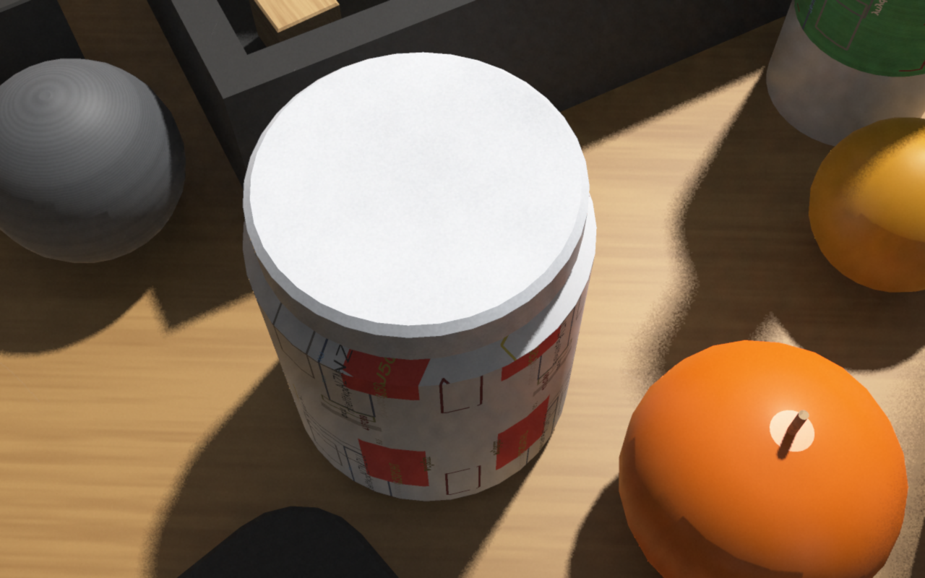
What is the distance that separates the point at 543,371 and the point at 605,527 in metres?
0.077

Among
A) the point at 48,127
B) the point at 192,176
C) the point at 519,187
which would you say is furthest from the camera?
the point at 192,176

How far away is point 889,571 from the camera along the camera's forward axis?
12.03 inches

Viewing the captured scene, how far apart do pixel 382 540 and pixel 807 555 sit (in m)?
0.125

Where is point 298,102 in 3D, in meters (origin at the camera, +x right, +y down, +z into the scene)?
(-0.040, -0.046, 0.253)

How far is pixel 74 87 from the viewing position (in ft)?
1.031

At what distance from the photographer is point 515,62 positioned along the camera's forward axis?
1.159ft

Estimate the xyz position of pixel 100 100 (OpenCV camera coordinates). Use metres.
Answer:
(-0.111, -0.058, 0.315)

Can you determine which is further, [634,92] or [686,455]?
[634,92]

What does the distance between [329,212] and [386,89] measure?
38 millimetres

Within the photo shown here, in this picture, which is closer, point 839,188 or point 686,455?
point 686,455

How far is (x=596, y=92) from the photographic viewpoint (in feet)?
1.290

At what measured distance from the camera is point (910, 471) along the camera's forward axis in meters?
0.321

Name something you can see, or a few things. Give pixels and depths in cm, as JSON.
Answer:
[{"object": "jar", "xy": [422, 268], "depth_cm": 23.0}]

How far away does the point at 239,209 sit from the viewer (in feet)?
1.216

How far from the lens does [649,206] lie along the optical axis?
1.214 ft

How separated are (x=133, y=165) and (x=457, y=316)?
0.144 metres

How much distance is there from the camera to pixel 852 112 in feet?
1.199
